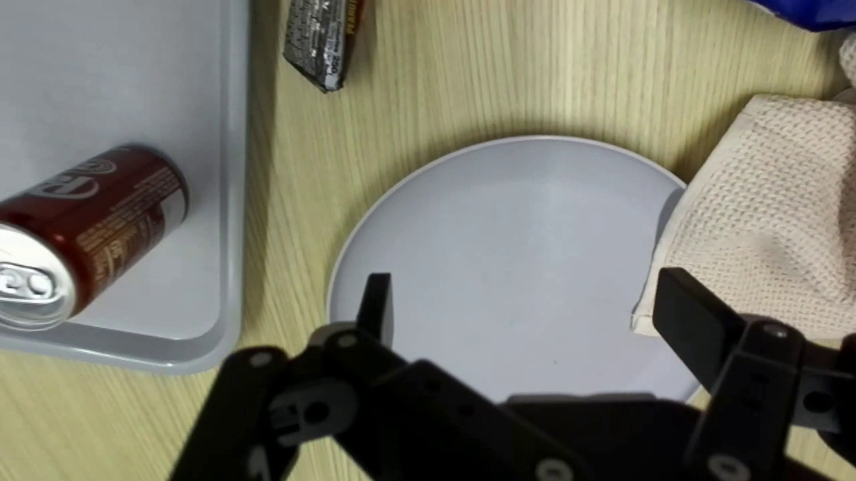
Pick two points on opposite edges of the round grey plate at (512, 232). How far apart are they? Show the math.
True size: about 20.1 cm
Opposite edges: (333, 269), (647, 268)
Size in the image = sqrt((647 - 333)^2 + (269 - 268)^2) = 314 px
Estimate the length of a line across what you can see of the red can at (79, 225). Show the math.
True size: about 5.9 cm
Opposite edges: (55, 175), (108, 284)
Size in the image = sqrt((108 - 55)^2 + (284 - 175)^2) = 121 px
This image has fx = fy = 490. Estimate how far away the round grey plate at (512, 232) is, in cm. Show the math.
Depth = focal length * true size / size in the image = 490 * 20.1 / 314 = 31.4 cm
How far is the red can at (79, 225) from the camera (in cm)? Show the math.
Depth = focal length * true size / size in the image = 490 * 5.9 / 121 = 23.9 cm
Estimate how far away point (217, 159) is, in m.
0.290
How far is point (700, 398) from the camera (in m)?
0.361
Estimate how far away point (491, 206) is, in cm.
29.9
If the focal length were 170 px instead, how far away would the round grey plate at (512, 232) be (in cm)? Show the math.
Depth = focal length * true size / size in the image = 170 * 20.1 / 314 = 10.9 cm
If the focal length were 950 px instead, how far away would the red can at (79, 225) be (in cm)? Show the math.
Depth = focal length * true size / size in the image = 950 * 5.9 / 121 = 46.3 cm
